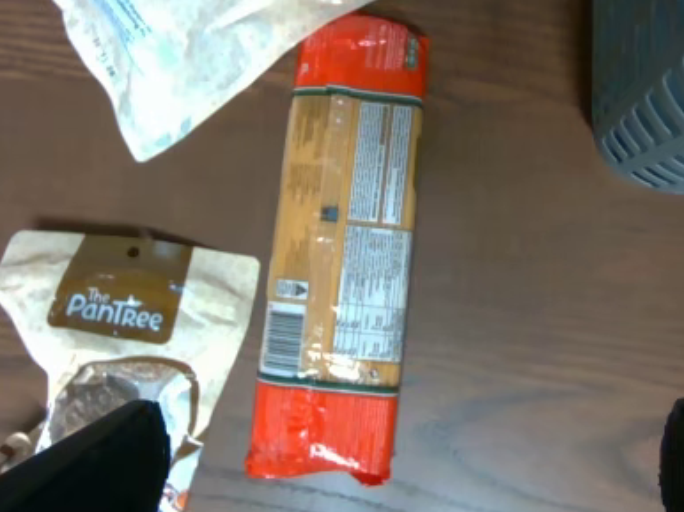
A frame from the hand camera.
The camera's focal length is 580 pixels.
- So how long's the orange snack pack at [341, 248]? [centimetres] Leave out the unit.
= 28
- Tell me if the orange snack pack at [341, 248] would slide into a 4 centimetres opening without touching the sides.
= no
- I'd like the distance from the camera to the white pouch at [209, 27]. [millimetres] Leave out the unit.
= 366
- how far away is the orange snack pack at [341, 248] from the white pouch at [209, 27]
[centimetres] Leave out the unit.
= 17
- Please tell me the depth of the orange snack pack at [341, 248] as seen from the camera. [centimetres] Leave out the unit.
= 35
